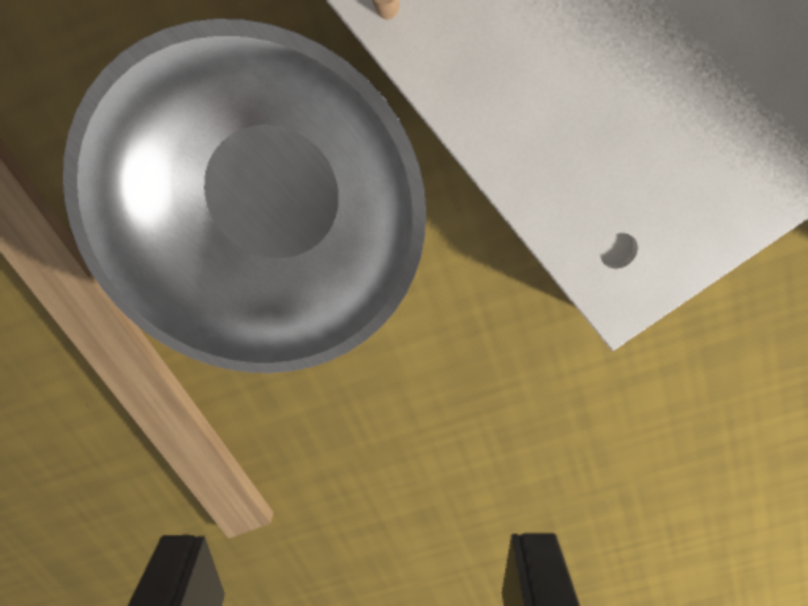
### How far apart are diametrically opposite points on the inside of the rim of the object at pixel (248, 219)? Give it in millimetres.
roughly 93mm

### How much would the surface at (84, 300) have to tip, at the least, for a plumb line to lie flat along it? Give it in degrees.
roughly 90 deg

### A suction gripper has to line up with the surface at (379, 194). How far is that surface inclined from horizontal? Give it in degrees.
roughly 40 deg

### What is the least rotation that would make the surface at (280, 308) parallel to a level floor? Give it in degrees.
roughly 42 deg

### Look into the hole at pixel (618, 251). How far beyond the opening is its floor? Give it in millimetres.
roughly 4mm

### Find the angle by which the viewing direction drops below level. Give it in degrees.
roughly 66 deg

